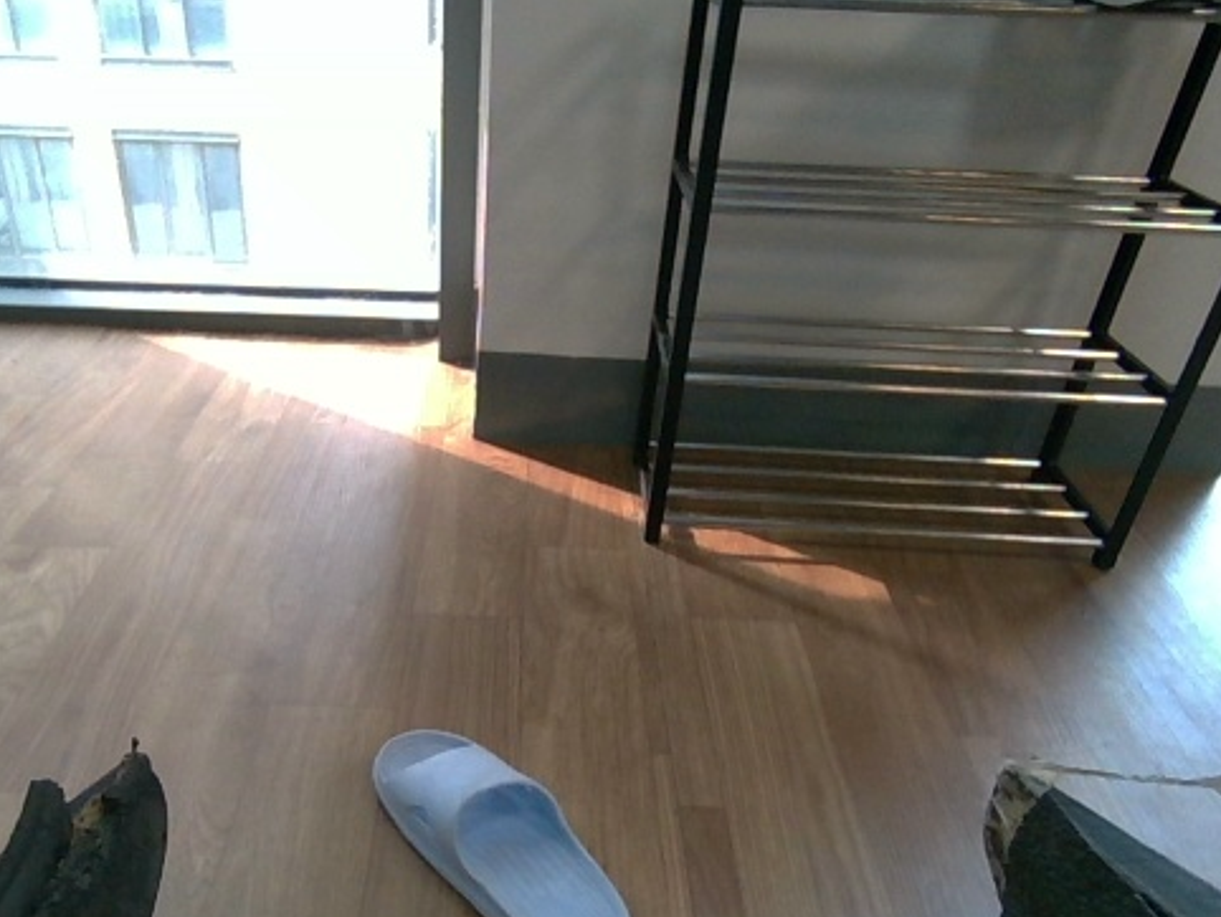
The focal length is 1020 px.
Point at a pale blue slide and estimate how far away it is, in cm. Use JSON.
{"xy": [490, 829], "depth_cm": 71.2}
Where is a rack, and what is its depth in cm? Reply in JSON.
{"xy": [1014, 500], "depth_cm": 120.6}
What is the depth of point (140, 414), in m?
1.366
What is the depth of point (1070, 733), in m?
0.834
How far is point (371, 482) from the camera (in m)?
1.202
